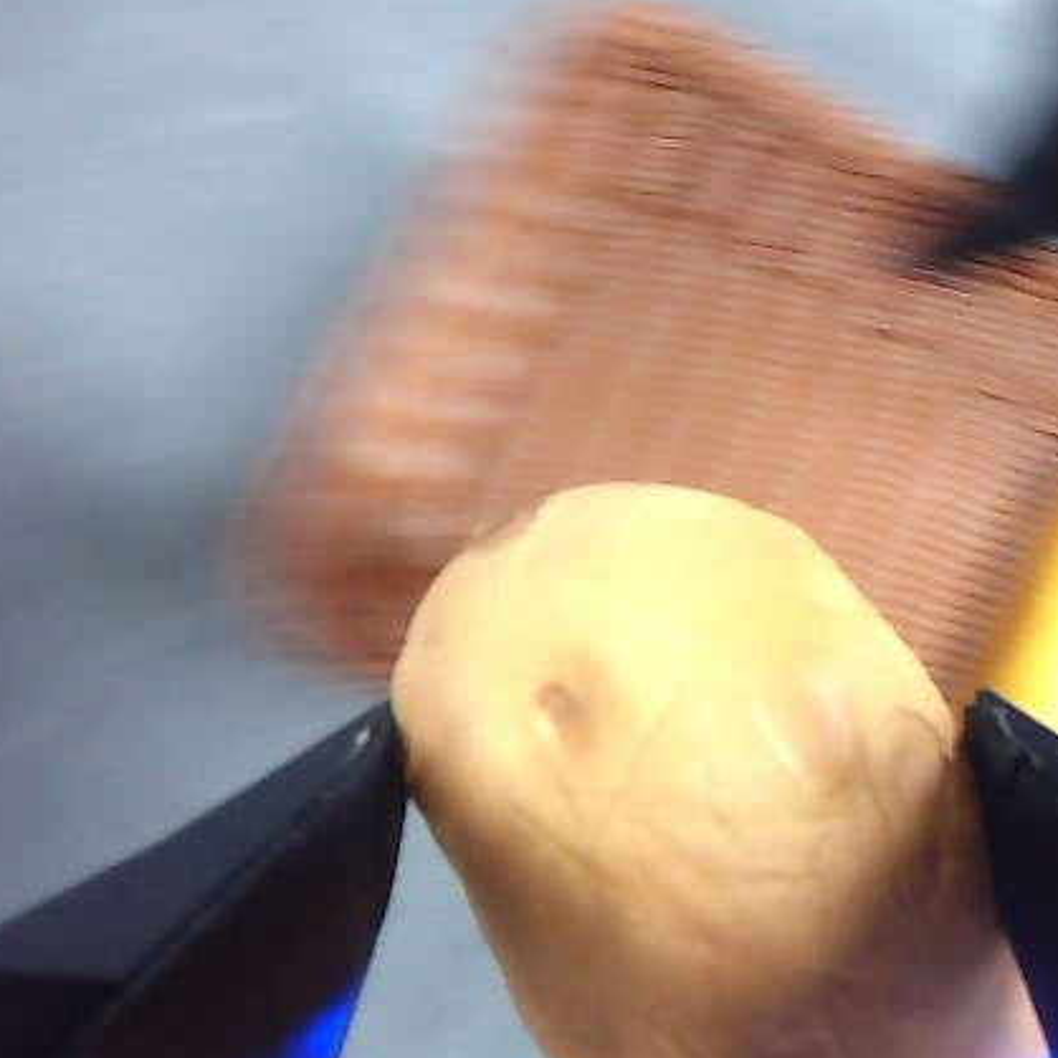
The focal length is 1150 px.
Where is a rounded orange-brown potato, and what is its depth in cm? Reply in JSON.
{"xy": [697, 775], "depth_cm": 10.2}
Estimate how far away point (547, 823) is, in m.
0.106
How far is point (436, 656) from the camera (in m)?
0.117
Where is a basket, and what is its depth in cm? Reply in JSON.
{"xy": [912, 461], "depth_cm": 39.8}
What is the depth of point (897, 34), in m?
0.653
